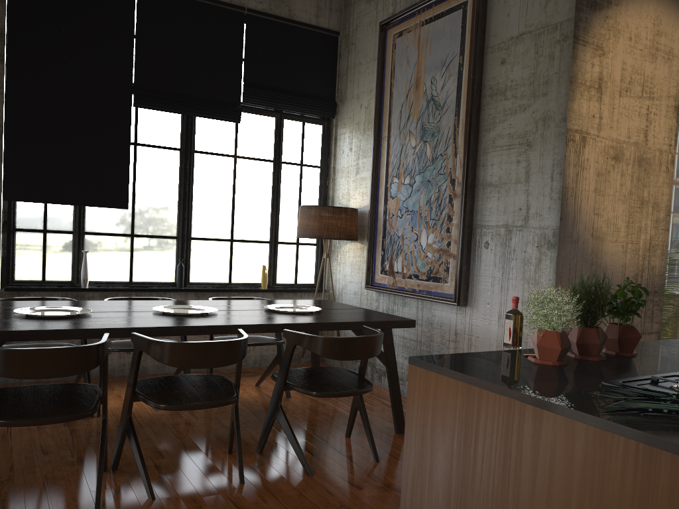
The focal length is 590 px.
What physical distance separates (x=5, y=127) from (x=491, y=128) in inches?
189

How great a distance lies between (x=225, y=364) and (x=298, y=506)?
0.99 meters

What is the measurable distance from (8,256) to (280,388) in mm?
3618

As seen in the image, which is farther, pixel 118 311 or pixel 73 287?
pixel 73 287

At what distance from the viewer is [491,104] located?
5381 mm

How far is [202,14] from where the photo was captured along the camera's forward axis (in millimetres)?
6847

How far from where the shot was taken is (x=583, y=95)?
474cm

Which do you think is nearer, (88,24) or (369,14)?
(88,24)

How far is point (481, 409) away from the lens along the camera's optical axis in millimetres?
1757

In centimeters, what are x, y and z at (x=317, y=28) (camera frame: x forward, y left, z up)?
(758, 28, 316)

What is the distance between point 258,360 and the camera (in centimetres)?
751

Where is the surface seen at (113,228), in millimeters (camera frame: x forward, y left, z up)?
(6609, 2539, 508)

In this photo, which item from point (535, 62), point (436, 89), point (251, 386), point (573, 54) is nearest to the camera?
point (573, 54)

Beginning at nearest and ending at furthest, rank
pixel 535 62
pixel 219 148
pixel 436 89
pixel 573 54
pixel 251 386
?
1. pixel 573 54
2. pixel 535 62
3. pixel 436 89
4. pixel 251 386
5. pixel 219 148

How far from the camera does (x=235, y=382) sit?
13.9 feet

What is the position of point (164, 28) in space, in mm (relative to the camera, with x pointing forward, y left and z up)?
(6649, 1977, 2769)

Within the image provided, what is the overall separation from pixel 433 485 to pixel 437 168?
14.5ft

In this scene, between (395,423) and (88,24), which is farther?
(88,24)

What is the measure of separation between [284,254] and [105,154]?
2.46m

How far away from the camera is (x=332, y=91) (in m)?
7.77

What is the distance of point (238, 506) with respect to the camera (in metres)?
3.59

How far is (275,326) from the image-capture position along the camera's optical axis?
4.48 m

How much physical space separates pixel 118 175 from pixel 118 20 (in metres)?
1.67
